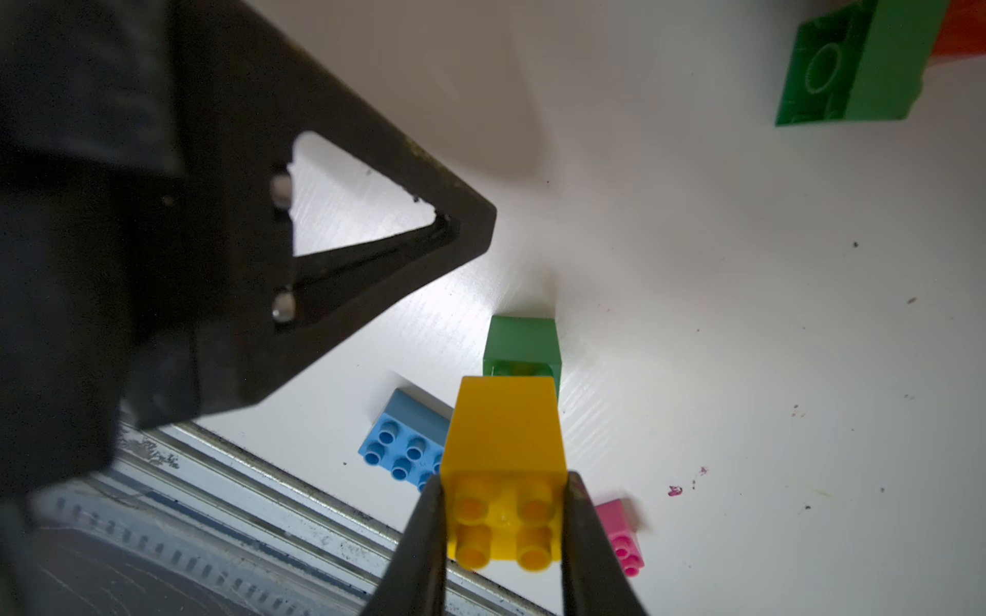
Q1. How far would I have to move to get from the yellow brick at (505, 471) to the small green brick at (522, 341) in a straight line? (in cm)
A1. 7.2 centimeters

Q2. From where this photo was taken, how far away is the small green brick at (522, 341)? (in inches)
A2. 6.0 inches

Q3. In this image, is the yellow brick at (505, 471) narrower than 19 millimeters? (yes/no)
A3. no

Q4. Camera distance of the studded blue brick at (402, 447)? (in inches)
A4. 7.1 inches

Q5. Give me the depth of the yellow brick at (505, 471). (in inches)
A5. 3.3 inches

